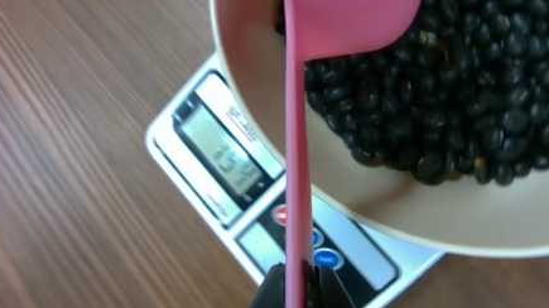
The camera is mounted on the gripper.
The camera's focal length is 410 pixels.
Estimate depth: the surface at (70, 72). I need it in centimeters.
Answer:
27.0 centimeters
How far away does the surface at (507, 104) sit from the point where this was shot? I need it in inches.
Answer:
5.8 inches
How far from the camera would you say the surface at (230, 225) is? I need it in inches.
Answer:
8.6 inches
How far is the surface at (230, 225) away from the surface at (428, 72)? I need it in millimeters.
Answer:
125 millimeters
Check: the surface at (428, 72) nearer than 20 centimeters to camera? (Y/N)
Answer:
Y
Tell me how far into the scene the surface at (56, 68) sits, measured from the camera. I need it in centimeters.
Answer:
27.3 centimeters
